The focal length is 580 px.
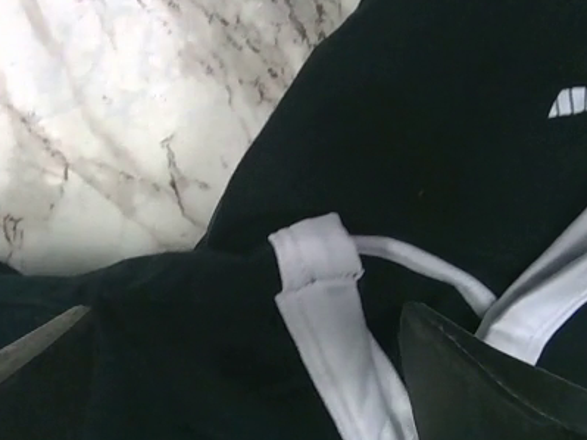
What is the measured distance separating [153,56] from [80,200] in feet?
0.192

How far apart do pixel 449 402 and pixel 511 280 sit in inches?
2.79

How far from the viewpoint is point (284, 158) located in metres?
0.156

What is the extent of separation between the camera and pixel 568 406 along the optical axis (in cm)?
8.0

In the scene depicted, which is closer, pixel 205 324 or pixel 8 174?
pixel 205 324

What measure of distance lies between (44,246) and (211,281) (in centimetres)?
8.8

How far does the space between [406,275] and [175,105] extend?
8.7 centimetres

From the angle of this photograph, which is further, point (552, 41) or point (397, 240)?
point (397, 240)

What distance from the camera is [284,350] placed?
0.155 meters

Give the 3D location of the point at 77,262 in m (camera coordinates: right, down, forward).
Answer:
(-0.079, 0.016, 0.208)

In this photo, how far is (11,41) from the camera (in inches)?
6.92

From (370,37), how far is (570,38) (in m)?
0.048

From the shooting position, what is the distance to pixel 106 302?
157 mm

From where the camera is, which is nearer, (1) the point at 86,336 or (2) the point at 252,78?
(1) the point at 86,336

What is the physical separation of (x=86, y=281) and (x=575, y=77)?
141 millimetres

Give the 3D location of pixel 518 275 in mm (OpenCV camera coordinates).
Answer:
(65, 16, 170)

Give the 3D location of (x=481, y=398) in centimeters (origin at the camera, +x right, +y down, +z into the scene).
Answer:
(3.1, 2.9, 9.4)

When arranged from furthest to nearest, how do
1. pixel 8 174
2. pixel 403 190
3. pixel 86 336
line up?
pixel 8 174
pixel 403 190
pixel 86 336

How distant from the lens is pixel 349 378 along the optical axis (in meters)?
0.154

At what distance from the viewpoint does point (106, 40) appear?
0.170 metres

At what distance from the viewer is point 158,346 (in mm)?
157

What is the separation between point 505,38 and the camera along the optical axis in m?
0.144

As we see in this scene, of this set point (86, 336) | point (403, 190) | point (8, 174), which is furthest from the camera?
point (8, 174)
